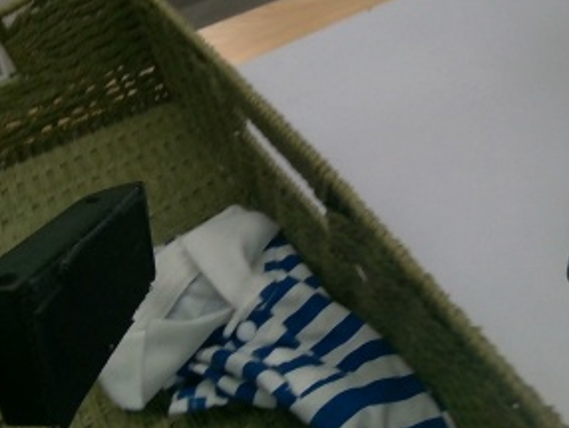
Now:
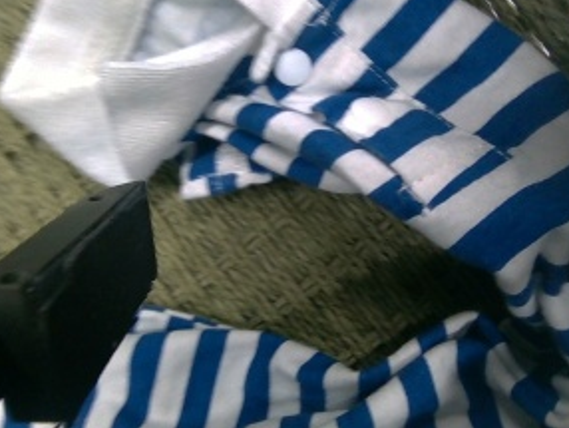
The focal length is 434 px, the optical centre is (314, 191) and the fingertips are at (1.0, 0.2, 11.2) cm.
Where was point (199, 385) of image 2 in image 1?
out of view
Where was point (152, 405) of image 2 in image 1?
out of view
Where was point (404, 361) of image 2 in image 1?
out of view
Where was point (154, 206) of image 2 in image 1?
out of view
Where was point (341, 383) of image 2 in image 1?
out of view
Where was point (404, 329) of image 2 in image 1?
out of view
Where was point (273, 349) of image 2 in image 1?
out of view
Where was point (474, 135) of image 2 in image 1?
[333, 367]
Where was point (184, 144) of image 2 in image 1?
[178, 378]
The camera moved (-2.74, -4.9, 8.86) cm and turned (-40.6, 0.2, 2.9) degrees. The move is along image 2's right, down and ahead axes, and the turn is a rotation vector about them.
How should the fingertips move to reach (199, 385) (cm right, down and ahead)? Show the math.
Match in image 1: out of view, so can't triangulate
Depth ≈ 13.4 cm
Right of the camera = (x − centre x) × depth / focal length = (199 − 314) × 13.4 / 434 = -3.6 cm
Down from the camera = (y − centre y) × depth / focal length = (385 − 191) × 13.4 / 434 = 6.0 cm
Offset = (right, down, depth) − fingertips = (-3.6, 6.0, 13.4) − (1.0, 0.2, 11.2) = (-4.6, 5.8, 2.2) cm
Would the fingertips close on that exact spot? no
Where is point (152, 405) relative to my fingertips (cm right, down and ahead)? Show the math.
Match in image 1: out of view, so can't triangulate
Depth ≈ 13.4 cm
Right of the camera = (x − centre x) × depth / focal length = (152 − 314) × 13.4 / 434 = -5.0 cm
Down from the camera = (y − centre y) × depth / focal length = (405 − 191) × 13.4 / 434 = 6.6 cm
Offset = (right, down, depth) − fingertips = (-5.0, 6.6, 13.4) − (1.0, 0.2, 11.2) = (-6.0, 6.4, 2.2) cm
Would the fingertips close on that exact spot? no
